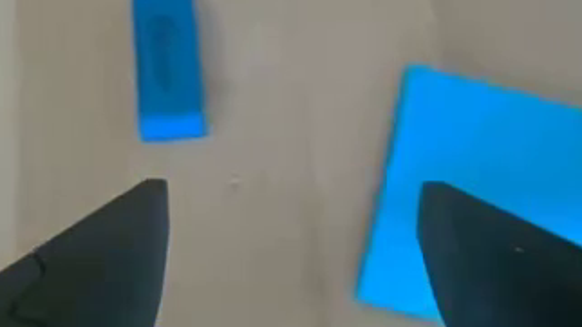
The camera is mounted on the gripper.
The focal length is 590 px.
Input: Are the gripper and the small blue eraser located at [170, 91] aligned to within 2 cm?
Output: Nope.
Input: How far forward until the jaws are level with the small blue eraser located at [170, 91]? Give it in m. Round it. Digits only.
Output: 0.08
